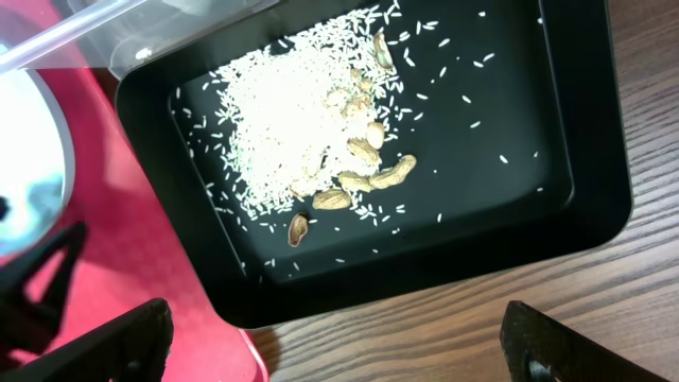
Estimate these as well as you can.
to get to the black tray at pixel [530, 128], which way does the gripper go and how far on each axis
I need it in cm.
Answer: right by 12.4 cm, up by 1.6 cm, forward by 14.5 cm
